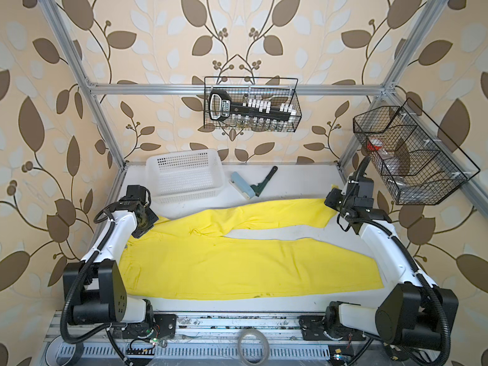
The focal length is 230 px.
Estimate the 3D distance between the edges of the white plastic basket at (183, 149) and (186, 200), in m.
0.27
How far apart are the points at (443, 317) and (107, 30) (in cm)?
113.6
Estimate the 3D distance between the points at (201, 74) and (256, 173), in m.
0.54
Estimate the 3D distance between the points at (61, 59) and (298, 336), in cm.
123.4
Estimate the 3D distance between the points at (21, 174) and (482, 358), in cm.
133.5
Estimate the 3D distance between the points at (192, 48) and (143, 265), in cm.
81.9
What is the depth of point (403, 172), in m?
0.87
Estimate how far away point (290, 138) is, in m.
1.14
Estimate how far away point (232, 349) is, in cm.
72.1
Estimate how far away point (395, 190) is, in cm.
65.1
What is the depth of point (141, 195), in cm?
72.6
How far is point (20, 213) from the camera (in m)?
0.65
